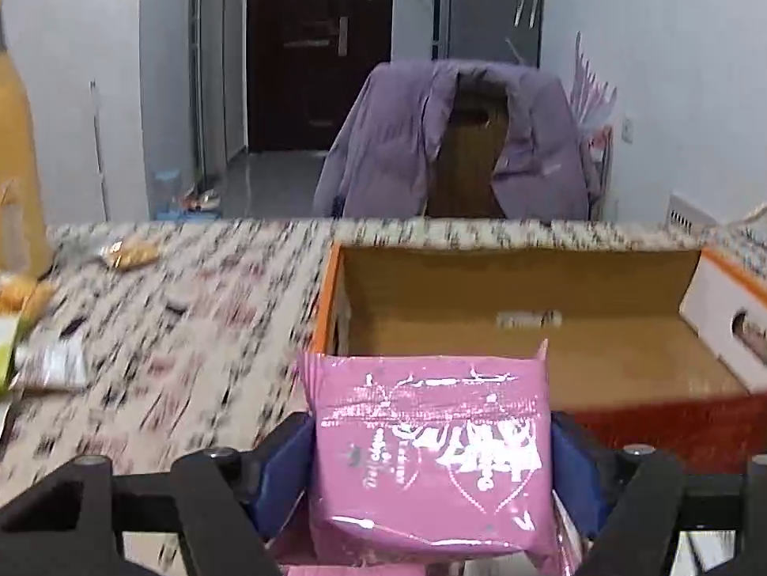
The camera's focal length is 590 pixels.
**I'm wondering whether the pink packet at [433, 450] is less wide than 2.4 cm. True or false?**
False.

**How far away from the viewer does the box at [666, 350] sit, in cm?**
The box at [666, 350] has a depth from the camera of 46.3 cm.

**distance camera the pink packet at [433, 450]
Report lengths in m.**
From the viewpoint of this photo, the pink packet at [433, 450] is 0.136 m away.

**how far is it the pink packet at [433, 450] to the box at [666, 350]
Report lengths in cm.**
As the crow flies, the pink packet at [433, 450] to the box at [666, 350] is 38.1 cm.

